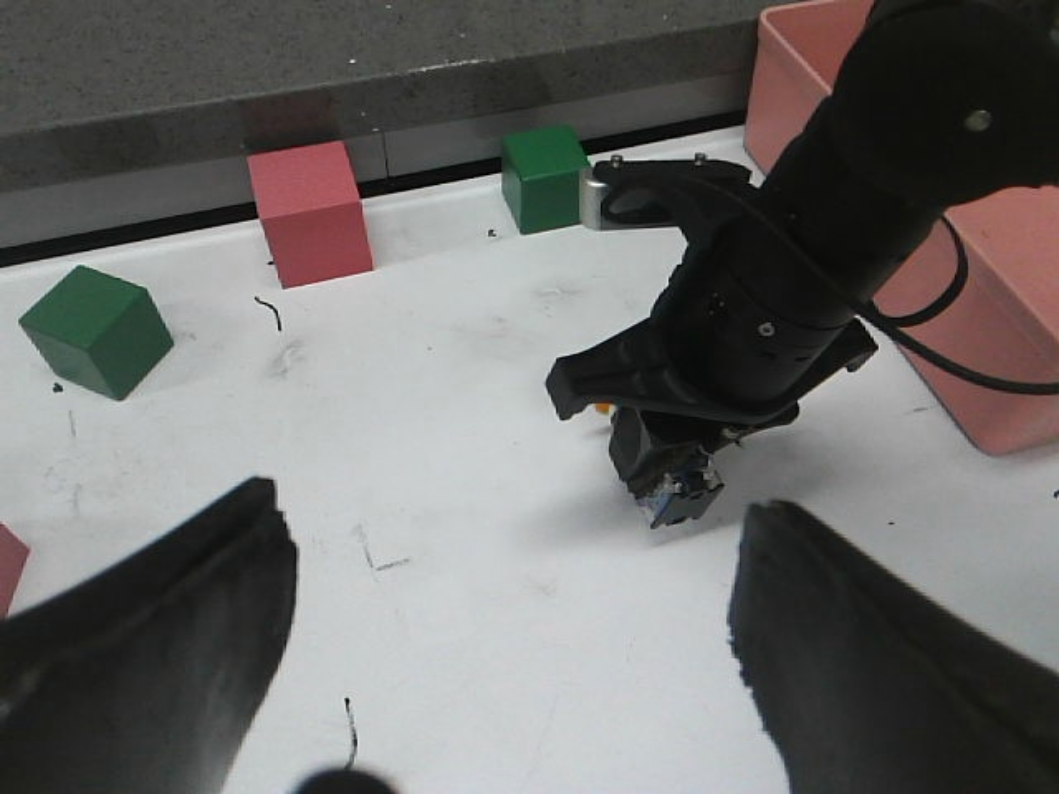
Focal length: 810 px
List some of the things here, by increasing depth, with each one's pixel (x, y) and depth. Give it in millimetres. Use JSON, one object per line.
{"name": "pink box", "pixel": [14, 554], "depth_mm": 387}
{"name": "pink box", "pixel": [1005, 323], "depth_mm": 401}
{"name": "green cube", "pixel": [101, 333], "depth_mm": 427}
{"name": "pink box", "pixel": [308, 199], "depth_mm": 477}
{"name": "green cube", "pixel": [540, 167], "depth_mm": 518}

